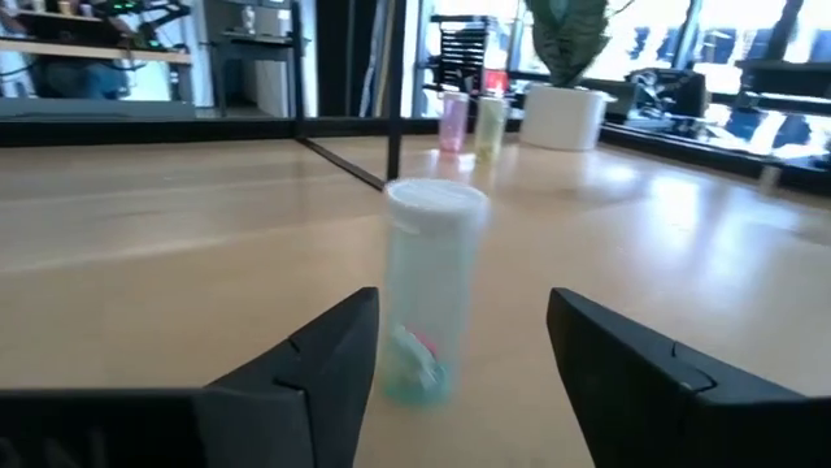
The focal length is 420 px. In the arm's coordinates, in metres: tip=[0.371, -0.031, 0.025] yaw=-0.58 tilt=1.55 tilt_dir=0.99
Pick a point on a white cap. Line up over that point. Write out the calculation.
White cap: at (436, 206)
Where the gripper would land: (458, 311)
Gap right in the picture ~ -0.010 m
Gap up in the picture ~ 0.004 m
Picture right, in the arm's axes = (cos(yaw), sin(yaw)) = (cos(-0.58), sin(-0.58)) = (0.836, -0.548)
Picture up, in the arm's axes = (-sin(yaw), cos(yaw)) = (0.548, 0.836)
Move = gap right * picture right + gap up * picture up = -0.010 * (0.836, -0.548) + 0.004 * (0.548, 0.836) = (-0.006, 0.009) m
New position = tip + move = (0.371, -0.031) + (-0.006, 0.009) = (0.365, -0.022) m
Length of the move = sqrt((-0.006)**2 + 0.009**2) = 0.011 m
Lined up before moving (within 0.02 m)? 0.011 < 0.02, so yes
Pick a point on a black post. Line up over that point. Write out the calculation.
Black post: at (396, 69)
Where the gripper would land: (458, 311)
Gap right in the picture ~ -0.034 m
Gap up in the picture ~ 0.195 m
Picture right, in the arm's axes = (cos(yaw), sin(yaw)) = (cos(-0.58), sin(-0.58)) = (0.836, -0.548)
Picture up, in the arm's axes = (-sin(yaw), cos(yaw)) = (0.548, 0.836)
Move = gap right * picture right + gap up * picture up = -0.034 * (0.836, -0.548) + 0.195 * (0.548, 0.836) = (0.078, 0.182) m
New position = tip + move = (0.371, -0.031) + (0.078, 0.182) = (0.449, 0.151) m
Length of the move = sqrt(0.078**2 + 0.182**2) = 0.198 m
Lined up before moving (within 0.02 m)? 0.198 >= 0.02, so no
